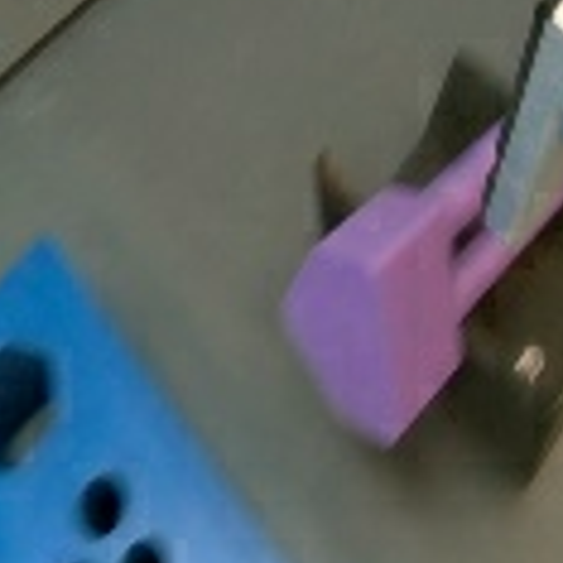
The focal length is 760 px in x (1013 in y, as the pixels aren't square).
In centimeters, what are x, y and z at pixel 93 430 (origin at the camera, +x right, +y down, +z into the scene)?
(-7.5, 4.4, 31.0)

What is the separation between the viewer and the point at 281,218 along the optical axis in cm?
39.6

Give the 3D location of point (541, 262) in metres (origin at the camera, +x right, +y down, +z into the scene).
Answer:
(0.125, -0.007, 0.362)

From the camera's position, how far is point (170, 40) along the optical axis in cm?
44.8

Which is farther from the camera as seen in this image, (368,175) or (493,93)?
(368,175)

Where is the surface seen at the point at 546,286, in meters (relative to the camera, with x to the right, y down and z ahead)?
(0.125, 0.001, 0.358)

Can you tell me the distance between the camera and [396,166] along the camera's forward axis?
0.400m

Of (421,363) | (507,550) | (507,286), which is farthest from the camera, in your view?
(507,286)

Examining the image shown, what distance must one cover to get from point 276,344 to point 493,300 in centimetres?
10.4

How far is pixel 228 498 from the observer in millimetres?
295

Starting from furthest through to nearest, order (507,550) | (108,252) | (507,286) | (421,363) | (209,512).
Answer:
(108,252) > (507,286) > (507,550) > (209,512) > (421,363)

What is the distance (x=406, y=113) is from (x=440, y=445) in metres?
0.141

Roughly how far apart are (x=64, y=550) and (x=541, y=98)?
0.239 meters

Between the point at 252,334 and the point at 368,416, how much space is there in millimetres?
114

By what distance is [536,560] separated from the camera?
32.3 centimetres

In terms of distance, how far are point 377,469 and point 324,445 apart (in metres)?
0.025

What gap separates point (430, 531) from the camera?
1.088 feet

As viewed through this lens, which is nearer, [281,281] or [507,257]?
[507,257]

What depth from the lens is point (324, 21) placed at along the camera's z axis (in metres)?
0.442

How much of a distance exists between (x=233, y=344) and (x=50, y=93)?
171 mm

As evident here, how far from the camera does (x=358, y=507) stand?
33.9 centimetres

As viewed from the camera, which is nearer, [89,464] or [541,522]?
[89,464]

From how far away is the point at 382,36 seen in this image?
1.420 feet
